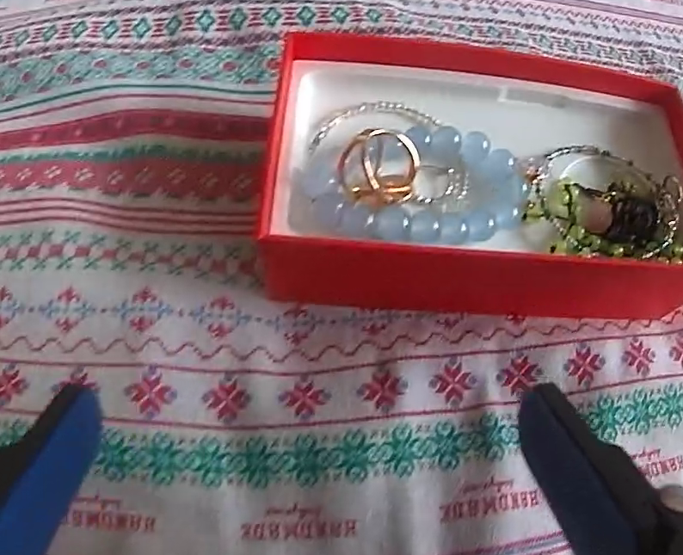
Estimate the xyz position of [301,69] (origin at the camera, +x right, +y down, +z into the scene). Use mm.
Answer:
(-16, -85, 205)

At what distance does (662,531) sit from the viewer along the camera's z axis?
2.48 inches

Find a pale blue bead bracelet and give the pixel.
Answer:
(415, 218)

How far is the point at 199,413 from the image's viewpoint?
185 mm

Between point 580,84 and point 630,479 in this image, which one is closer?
point 630,479

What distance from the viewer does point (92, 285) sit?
0.622ft

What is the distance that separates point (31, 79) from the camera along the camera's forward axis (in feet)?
0.750

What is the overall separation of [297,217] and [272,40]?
124 mm

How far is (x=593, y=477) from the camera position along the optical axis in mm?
79

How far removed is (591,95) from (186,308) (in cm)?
19.5

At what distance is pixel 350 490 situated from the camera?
0.178 meters

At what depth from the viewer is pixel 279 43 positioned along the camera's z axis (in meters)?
0.251

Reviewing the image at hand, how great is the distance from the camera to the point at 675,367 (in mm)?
203

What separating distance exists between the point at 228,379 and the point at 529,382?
4.61 inches

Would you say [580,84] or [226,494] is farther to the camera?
[580,84]

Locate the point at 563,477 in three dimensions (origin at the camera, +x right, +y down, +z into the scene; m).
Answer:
(0.043, 0.039, 0.090)

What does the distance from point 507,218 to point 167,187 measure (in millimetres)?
142

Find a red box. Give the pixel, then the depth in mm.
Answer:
(465, 284), 184 mm
